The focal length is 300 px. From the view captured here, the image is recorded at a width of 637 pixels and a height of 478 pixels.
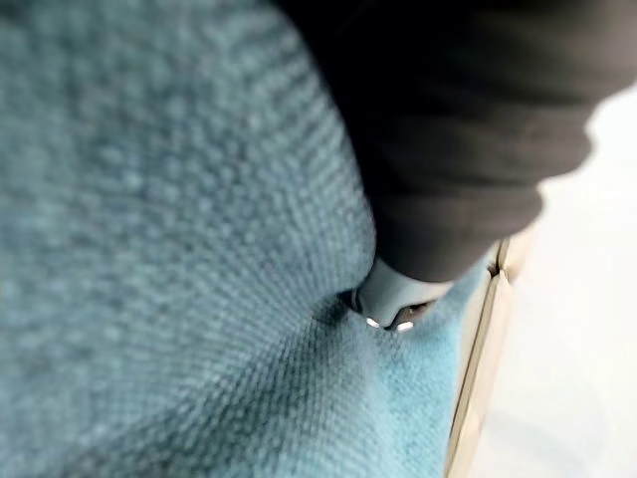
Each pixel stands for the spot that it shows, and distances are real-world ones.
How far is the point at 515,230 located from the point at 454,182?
0.018m

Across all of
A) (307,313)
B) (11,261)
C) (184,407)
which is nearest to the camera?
(11,261)

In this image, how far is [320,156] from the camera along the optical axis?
61 millimetres

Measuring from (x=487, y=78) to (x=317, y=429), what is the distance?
3.12 inches

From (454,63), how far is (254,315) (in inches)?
2.48

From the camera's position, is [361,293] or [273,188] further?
[361,293]

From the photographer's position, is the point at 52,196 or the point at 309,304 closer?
the point at 52,196

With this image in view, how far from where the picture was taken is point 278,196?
2.37 inches

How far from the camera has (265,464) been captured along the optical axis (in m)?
0.061

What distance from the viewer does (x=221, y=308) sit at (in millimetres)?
63

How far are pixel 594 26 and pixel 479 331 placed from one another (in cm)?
82.0

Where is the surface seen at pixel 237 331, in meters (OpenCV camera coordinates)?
(-0.020, 0.019, 0.067)

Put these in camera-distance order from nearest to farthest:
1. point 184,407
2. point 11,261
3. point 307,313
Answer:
point 11,261 → point 184,407 → point 307,313

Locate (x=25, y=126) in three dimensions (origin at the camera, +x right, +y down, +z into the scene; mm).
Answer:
(-42, -16, 41)

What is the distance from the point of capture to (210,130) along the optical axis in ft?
0.168

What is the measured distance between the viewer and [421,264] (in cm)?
7.2

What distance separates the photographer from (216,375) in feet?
0.215

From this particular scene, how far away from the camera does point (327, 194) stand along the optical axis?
2.56 inches

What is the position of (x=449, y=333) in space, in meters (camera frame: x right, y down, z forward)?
(0.044, 0.031, 0.109)

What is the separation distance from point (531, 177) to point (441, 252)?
0.88 inches

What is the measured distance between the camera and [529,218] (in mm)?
64

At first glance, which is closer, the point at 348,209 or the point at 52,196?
the point at 52,196
